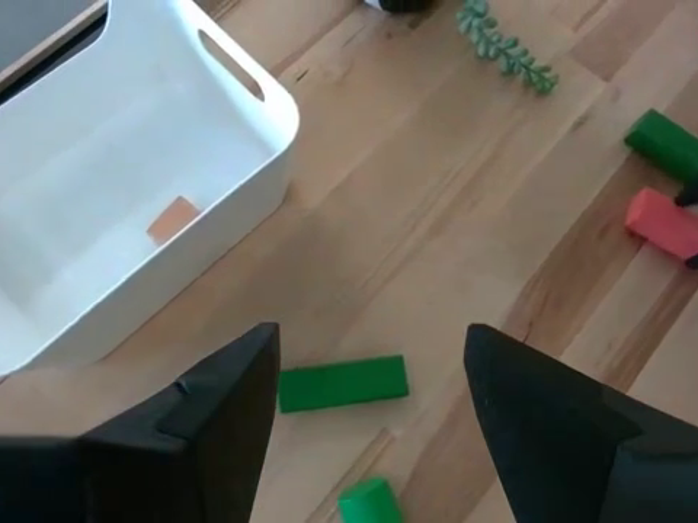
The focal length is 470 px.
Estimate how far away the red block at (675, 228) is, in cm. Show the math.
True span ≈ 2.9 cm
Edge pixels: (664, 249), (685, 211)
Span in the image = √((685 - 664)² + (249 - 211)²) = 43 px
Distance = focal length · true span / span in the image = 470 · 2.9 / 43 = 31.7 cm
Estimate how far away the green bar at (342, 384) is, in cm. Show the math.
True span ≈ 2.3 cm
Edge pixels: (339, 364), (345, 404)
Span in the image = √((345 - 339)² + (404 - 364)²) = 40 px
Distance = focal length · true span / span in the image = 470 · 2.3 / 40 = 27.0 cm
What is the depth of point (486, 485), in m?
0.269
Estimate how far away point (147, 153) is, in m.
0.311
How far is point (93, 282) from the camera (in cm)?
28.8
